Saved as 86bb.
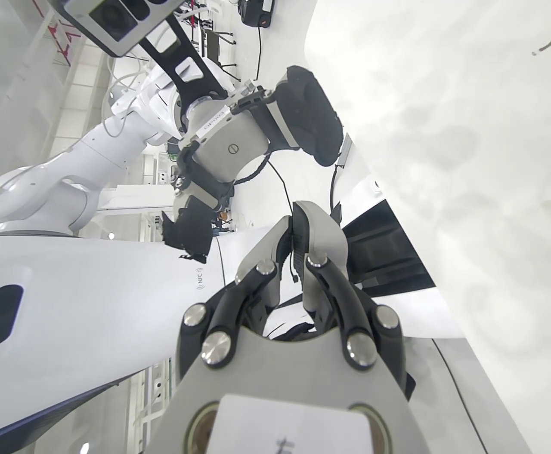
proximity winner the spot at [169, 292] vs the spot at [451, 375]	spot at [169, 292]
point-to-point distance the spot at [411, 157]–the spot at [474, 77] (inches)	4.0
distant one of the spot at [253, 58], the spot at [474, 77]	spot at [253, 58]
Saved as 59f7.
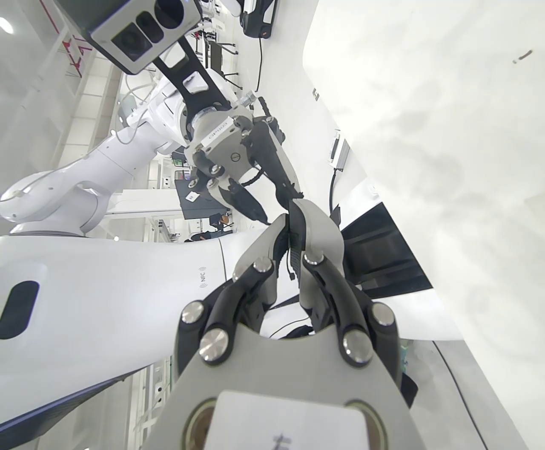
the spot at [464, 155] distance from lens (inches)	9.0
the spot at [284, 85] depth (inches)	85.6
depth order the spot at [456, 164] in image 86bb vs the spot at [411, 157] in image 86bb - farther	spot at [411, 157] in image 86bb
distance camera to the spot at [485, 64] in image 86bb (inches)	8.1
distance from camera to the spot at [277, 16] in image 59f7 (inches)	88.2
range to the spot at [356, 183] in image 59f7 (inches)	50.2
